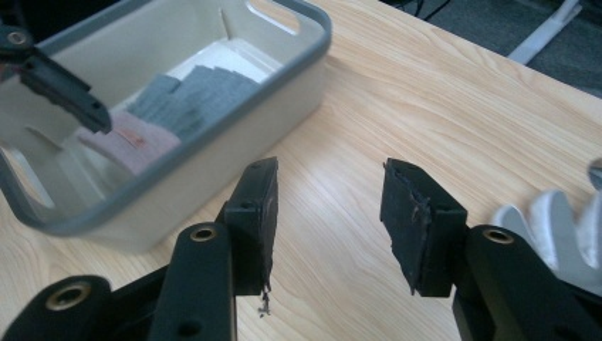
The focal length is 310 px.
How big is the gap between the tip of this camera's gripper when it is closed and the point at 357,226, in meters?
0.157

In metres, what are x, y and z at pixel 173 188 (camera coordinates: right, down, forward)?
(-0.093, 0.013, 0.226)

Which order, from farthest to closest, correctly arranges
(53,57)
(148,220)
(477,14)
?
1. (477,14)
2. (53,57)
3. (148,220)

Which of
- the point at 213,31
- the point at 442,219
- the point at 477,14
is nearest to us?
the point at 442,219

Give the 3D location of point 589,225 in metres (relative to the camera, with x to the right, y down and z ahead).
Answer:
(0.208, 0.040, 0.220)

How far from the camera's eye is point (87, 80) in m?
0.310

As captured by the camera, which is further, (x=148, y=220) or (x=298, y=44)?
(x=298, y=44)

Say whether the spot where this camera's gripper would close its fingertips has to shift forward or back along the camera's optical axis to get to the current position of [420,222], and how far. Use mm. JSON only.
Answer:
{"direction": "back", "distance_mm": 36}

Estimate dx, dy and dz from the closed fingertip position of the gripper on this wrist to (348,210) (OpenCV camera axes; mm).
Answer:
(33, 29, 154)

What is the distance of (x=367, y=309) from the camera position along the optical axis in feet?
0.740

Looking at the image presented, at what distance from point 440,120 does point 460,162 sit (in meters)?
0.051

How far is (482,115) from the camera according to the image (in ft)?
1.013

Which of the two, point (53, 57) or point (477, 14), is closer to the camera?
point (53, 57)

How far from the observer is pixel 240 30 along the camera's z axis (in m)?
0.376

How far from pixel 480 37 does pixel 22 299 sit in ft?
5.059

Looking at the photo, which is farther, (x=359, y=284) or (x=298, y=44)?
(x=298, y=44)

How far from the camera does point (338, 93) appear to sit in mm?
338

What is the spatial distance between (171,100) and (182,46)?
96mm

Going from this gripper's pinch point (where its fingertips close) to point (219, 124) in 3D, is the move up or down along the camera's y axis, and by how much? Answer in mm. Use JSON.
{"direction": "up", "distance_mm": 38}

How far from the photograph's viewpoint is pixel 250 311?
230mm

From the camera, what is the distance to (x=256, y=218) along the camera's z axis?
2.87 inches

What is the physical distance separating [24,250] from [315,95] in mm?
294

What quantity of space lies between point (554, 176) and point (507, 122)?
0.065m

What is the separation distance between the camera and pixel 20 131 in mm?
281

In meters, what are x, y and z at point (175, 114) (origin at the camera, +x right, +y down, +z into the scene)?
(-0.119, -0.053, 0.292)

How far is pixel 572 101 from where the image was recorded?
30.9 cm

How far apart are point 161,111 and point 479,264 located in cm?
30.1
